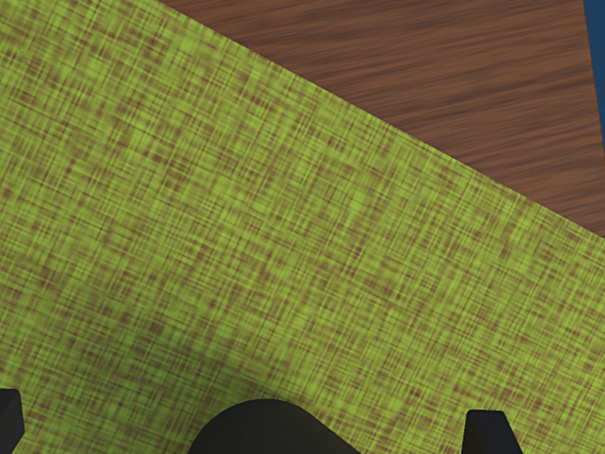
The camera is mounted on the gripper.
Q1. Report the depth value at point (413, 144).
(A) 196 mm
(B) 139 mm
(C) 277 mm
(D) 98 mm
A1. C

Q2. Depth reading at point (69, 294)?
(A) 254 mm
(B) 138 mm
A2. A

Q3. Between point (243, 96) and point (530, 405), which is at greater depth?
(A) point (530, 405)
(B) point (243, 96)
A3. A

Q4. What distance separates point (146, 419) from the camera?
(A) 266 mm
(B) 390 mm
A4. A

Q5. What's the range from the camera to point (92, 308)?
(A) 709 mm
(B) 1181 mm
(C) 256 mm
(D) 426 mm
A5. C

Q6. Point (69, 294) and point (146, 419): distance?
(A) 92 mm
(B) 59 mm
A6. B

